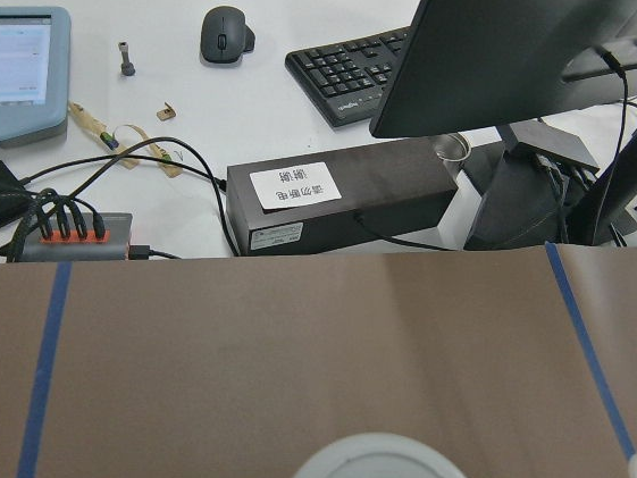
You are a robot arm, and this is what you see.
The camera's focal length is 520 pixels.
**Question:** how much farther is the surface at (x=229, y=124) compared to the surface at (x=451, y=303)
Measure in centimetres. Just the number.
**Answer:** 22.1

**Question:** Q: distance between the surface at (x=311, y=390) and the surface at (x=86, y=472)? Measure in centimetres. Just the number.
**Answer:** 14.5

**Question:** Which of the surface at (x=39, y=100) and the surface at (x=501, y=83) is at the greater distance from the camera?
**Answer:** surface at (x=39, y=100)

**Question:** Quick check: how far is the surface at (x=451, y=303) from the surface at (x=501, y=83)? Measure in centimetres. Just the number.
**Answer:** 19.8

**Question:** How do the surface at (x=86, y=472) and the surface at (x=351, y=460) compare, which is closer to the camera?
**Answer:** surface at (x=351, y=460)

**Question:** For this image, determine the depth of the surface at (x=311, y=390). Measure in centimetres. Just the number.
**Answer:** 36.4

